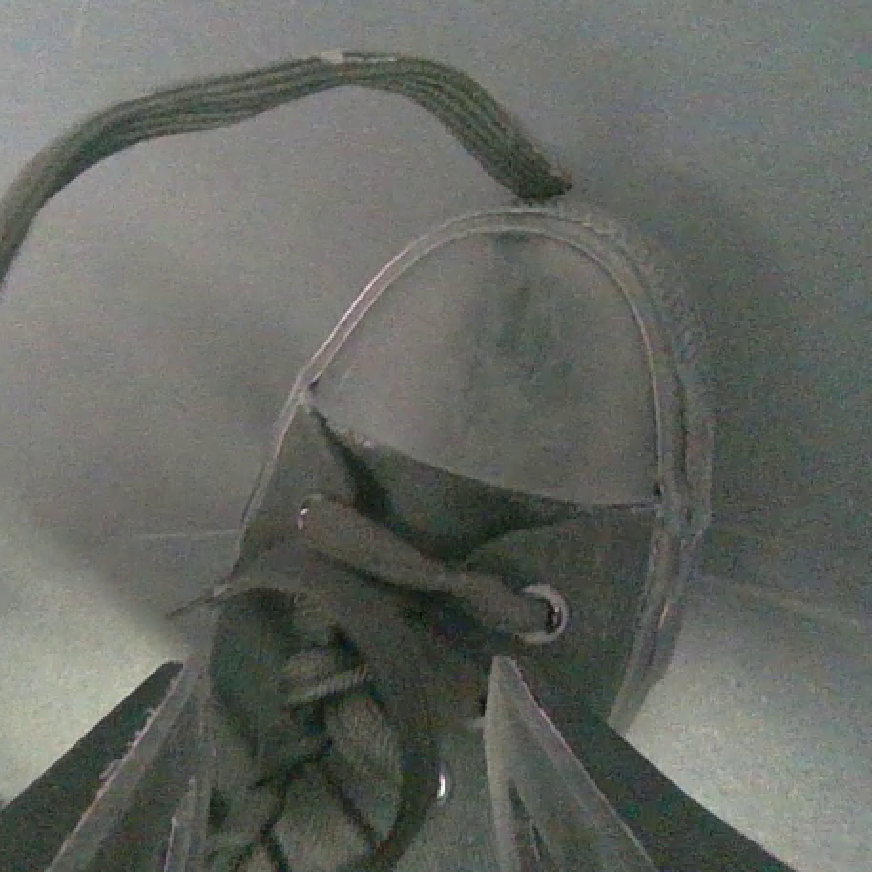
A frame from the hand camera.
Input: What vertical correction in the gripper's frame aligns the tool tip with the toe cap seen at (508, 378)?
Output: 2.5 cm up
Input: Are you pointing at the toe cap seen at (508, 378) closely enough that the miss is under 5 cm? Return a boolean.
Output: true
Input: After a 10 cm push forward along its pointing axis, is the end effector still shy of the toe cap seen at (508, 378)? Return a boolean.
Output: false
